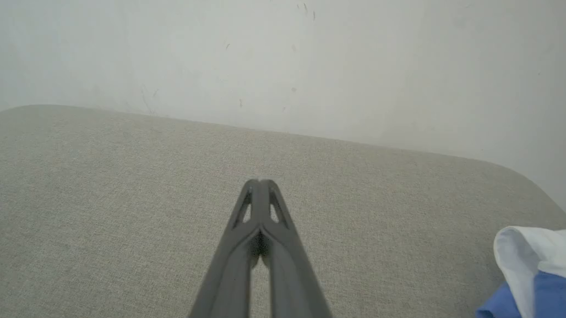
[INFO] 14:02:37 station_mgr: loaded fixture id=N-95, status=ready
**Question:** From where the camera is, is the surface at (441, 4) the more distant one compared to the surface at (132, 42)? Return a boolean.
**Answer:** false

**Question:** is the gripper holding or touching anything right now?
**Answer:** No, the gripper doesn't appear to be holding anything.

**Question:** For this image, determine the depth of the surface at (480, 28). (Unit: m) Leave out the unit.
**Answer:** 0.505

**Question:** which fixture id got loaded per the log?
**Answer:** N-95

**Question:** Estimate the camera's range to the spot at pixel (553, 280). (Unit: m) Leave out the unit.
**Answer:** 0.202

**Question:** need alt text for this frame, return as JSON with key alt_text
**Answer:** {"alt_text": "Wrist camera view of a gripper over a plain grey-brown surface, with a white and blue item at the right edge and a pale wall behind"}

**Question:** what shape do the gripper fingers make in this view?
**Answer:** They form a narrow upside-down V that comes to a point at the top.

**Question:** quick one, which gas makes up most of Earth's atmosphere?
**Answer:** Nitrogen

